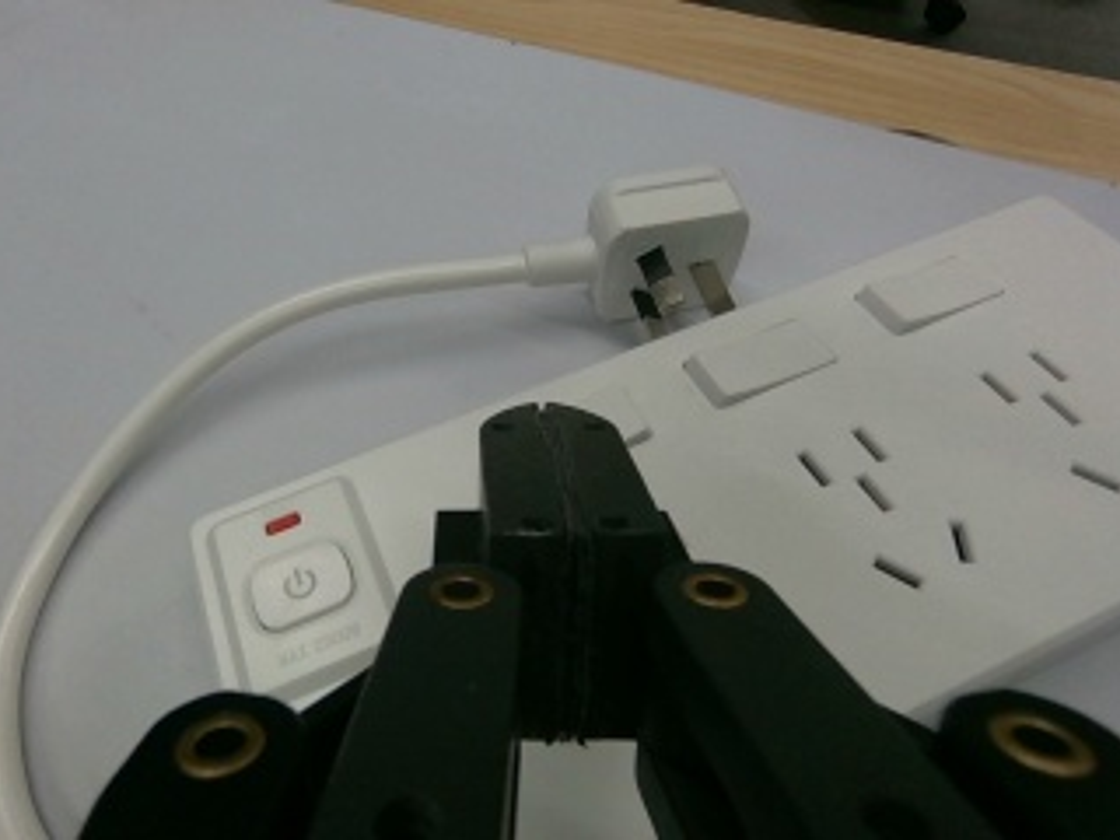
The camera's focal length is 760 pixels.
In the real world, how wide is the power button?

Approximately 18 millimeters.

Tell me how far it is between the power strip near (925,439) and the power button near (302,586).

Approximately 121 millimeters.

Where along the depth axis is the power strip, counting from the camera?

Approximately 145 millimeters.

